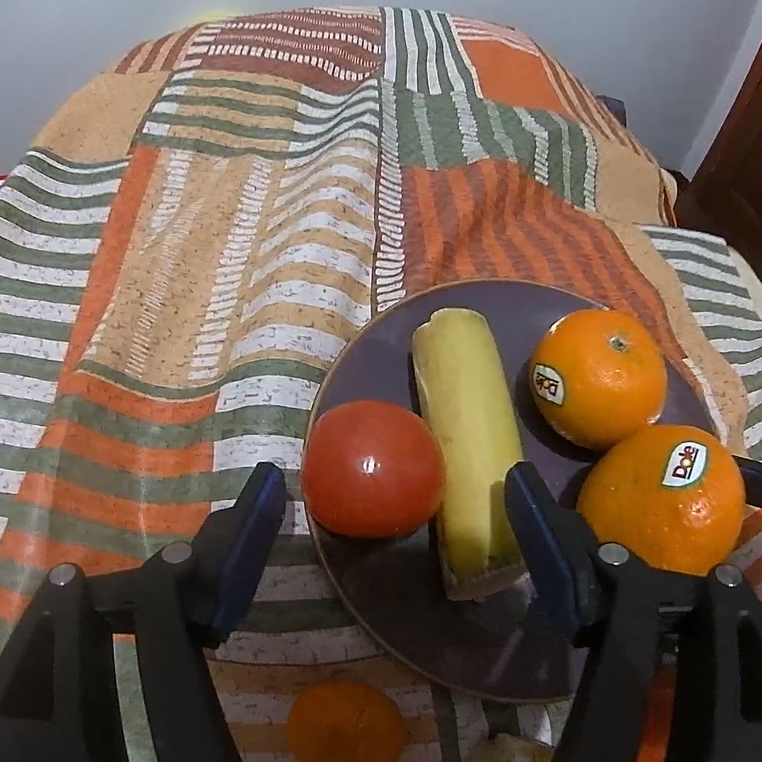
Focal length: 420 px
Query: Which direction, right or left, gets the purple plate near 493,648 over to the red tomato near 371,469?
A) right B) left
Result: B
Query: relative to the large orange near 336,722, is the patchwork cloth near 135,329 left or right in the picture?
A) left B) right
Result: A
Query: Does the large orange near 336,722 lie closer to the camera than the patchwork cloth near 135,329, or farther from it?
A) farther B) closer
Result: B
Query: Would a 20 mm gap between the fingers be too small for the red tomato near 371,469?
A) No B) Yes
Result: B
